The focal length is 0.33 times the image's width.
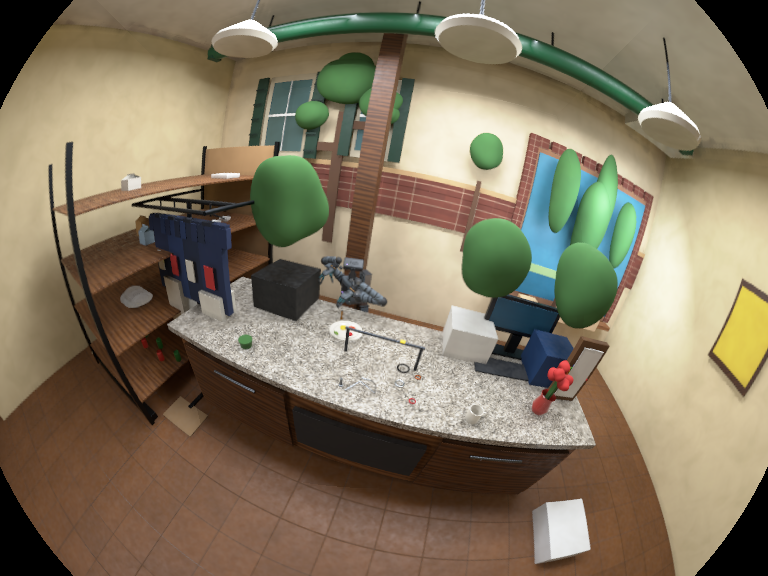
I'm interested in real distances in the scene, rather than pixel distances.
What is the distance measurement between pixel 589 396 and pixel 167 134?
7535 millimetres

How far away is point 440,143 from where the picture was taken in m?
2.957

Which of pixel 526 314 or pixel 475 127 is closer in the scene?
pixel 526 314

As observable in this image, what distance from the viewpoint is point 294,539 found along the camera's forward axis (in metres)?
1.088

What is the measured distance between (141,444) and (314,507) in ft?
5.535

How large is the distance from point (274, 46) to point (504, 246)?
238.2cm

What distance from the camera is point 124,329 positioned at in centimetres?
138.1

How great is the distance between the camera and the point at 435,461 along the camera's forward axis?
4.692 feet

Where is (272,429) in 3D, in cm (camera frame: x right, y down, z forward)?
(-90.8, 115.2, 172.2)

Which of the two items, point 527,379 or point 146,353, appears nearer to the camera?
point 527,379

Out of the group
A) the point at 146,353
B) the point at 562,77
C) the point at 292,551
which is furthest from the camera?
the point at 562,77

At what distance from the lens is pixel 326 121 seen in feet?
10.212

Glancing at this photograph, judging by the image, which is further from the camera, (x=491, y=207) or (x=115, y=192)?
(x=491, y=207)

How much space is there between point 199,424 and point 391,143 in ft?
12.574

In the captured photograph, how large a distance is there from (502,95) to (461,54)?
73.92 inches

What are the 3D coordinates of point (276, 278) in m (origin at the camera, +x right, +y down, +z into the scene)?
(-0.850, -0.075, 1.896)

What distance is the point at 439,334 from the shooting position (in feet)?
6.973

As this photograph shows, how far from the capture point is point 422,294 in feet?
12.747

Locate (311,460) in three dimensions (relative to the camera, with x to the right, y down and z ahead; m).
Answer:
(-0.610, 1.451, 1.748)

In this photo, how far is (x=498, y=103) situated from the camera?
2534mm

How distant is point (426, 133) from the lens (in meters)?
2.939

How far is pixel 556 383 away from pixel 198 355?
2.564 meters

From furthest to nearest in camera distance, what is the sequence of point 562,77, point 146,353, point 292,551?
point 562,77, point 146,353, point 292,551
